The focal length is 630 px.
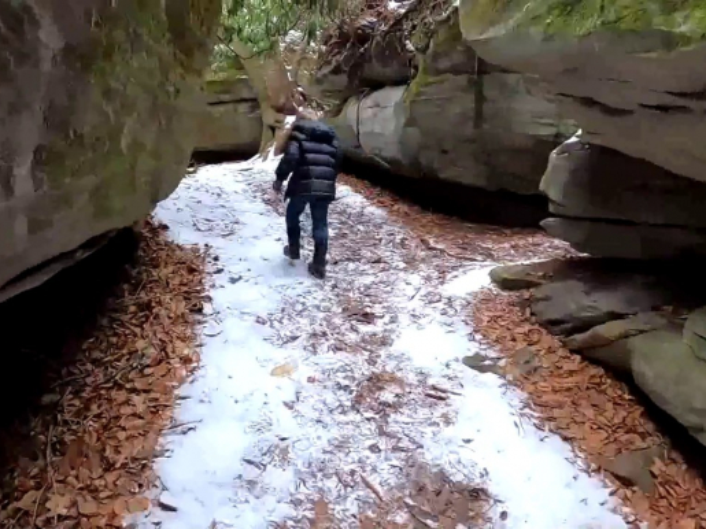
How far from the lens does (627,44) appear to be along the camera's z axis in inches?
131

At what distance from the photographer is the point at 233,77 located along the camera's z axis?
1358 centimetres

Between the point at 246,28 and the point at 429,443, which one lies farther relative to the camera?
the point at 246,28

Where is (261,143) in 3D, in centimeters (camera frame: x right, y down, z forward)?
(-188, -249, 1292)

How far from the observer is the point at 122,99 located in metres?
3.92

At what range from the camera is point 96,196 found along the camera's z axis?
12.9ft

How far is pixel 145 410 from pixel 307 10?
5791mm

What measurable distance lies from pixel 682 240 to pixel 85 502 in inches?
195

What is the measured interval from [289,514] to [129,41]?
3179 mm

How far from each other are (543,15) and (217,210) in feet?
18.8

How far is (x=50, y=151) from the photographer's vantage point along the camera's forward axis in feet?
10.5

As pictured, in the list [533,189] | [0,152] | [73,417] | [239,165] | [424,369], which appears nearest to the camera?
[0,152]

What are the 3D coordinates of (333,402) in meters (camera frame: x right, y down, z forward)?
(-0.15, 1.12, 5.09)

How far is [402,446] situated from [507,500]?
0.85 meters

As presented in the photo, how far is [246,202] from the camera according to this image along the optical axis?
29.8ft

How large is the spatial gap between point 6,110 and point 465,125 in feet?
22.3

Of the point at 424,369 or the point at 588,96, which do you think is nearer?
the point at 588,96

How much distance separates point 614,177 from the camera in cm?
555

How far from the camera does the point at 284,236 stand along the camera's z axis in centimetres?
804

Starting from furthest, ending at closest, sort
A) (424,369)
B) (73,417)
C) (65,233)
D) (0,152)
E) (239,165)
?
1. (239,165)
2. (424,369)
3. (73,417)
4. (65,233)
5. (0,152)

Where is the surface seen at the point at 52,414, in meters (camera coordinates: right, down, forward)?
(-2.18, 1.09, 4.61)

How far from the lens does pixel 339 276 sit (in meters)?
7.21

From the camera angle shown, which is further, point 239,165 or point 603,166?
point 239,165
